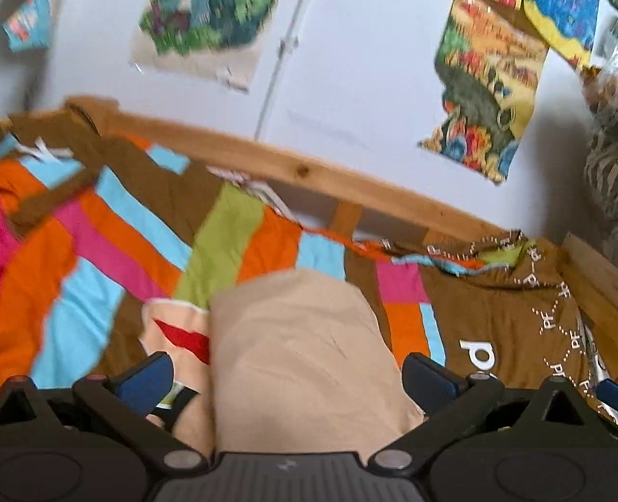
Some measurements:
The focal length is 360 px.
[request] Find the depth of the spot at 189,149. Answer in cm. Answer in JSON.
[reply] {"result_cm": 61.0}
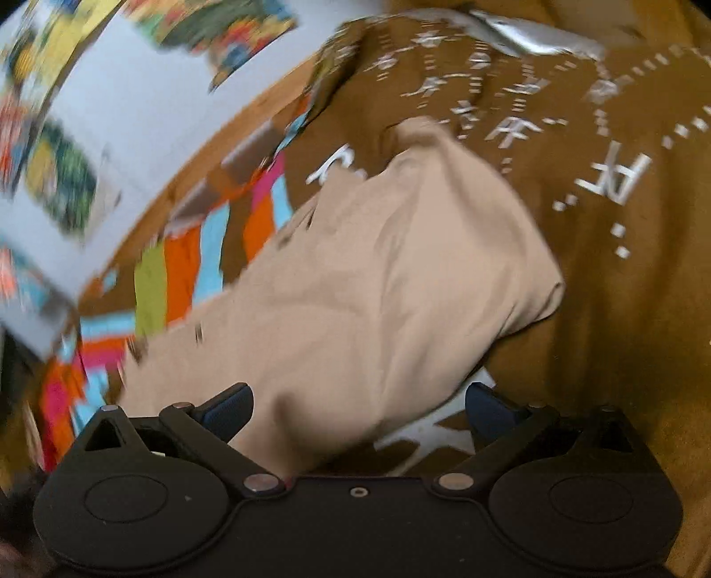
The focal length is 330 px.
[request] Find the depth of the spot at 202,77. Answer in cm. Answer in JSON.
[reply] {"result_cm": 53.7}
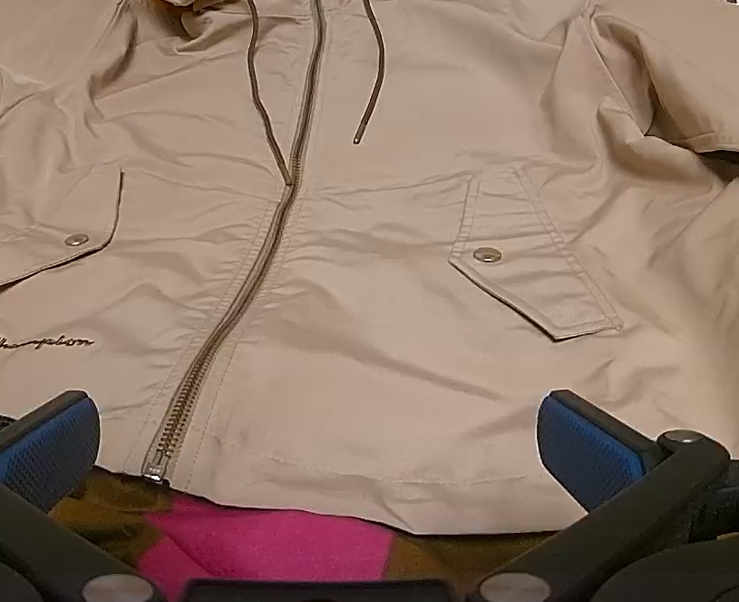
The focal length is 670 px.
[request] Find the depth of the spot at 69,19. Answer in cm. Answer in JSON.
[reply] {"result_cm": 53.9}
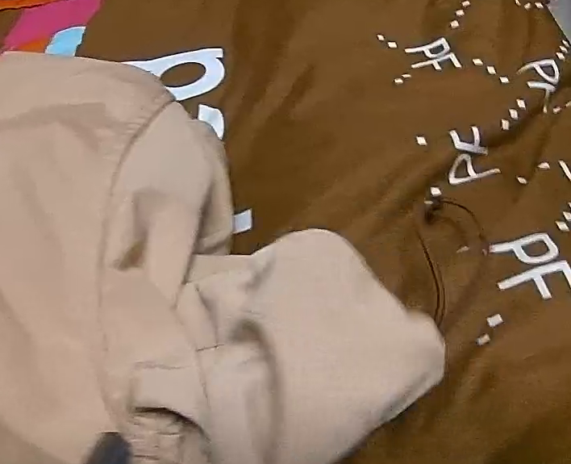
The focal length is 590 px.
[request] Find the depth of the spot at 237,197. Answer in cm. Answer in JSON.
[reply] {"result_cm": 30.6}
